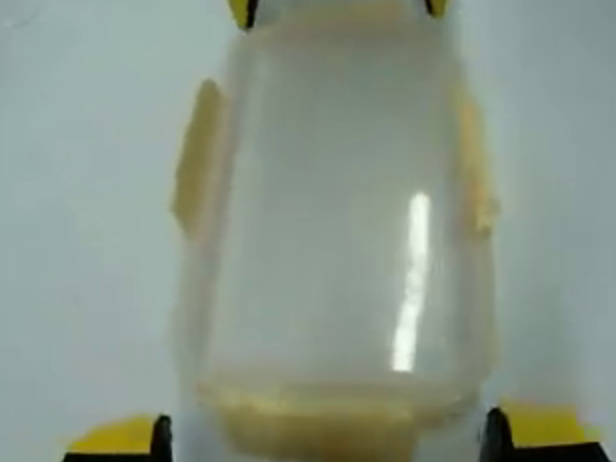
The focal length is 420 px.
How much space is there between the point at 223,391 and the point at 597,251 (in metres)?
0.15

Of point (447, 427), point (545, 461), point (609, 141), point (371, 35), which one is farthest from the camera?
point (371, 35)

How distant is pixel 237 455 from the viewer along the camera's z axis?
131 millimetres

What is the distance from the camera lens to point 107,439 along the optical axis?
0.287 feet

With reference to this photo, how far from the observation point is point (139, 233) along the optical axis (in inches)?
6.90

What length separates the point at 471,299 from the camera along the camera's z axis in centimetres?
13.6

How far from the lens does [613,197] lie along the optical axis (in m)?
0.14

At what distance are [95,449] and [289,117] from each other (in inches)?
5.86

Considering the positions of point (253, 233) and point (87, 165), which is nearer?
point (253, 233)

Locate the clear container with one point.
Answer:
[343,239]

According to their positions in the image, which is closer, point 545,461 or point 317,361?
point 545,461

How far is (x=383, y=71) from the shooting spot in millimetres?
182

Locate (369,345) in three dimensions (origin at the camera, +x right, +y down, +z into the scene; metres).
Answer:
(0.020, 0.038, 0.137)

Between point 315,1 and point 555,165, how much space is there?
6.13 inches

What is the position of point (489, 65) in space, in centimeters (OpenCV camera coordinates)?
(8.3, -7.7, 17.3)

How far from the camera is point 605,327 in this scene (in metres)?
0.12

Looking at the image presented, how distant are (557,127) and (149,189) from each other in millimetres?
182

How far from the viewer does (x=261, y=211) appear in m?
0.17
